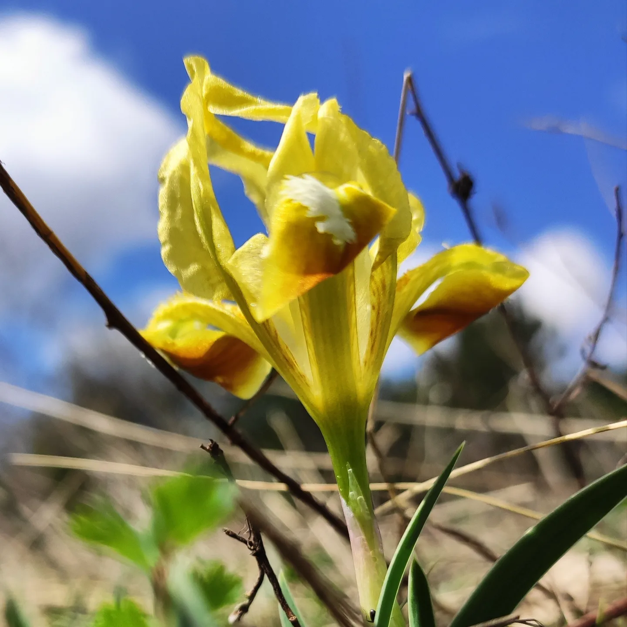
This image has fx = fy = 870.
> Looking at this photo, what's the depth of the blurred green leaf at [112, 534]?
A. 83 mm
B. 39 mm
A
> depth check: the slender dark stick at [525, 358] vs the yellow petal at [199, 168], which is farther
A. the yellow petal
B. the slender dark stick
B
